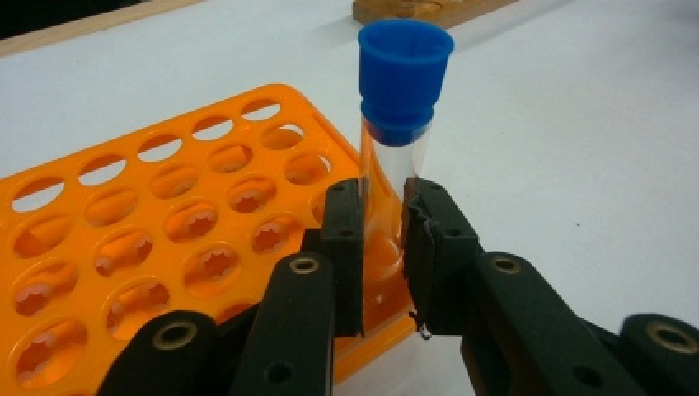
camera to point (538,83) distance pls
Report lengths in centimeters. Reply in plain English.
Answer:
The estimated depth of point (538,83) from the camera is 24.9 cm.
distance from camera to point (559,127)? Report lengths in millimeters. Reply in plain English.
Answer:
The distance between the lens and point (559,127) is 219 mm.
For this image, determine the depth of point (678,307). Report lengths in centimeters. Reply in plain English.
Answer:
From the lens, point (678,307) is about 14.6 cm away.
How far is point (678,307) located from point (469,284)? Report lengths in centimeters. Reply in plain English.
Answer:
A straight line from point (678,307) to point (469,284) would be 13.5 cm long.
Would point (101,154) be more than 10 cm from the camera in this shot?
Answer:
Yes
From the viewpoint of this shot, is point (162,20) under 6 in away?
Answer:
No
